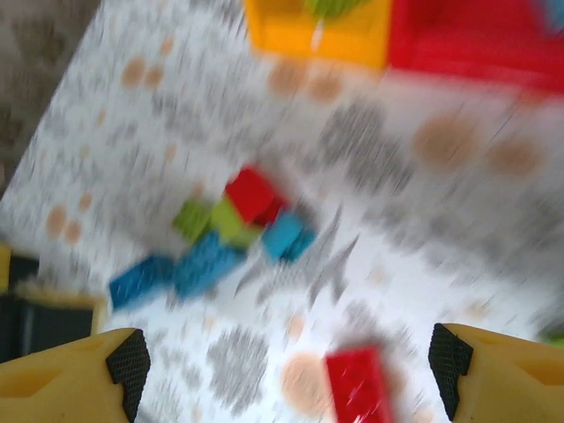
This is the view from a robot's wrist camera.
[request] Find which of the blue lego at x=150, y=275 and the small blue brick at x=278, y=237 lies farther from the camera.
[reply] blue lego
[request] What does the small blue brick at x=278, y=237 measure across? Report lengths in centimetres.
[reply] 3
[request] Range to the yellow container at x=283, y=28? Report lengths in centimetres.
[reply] 26
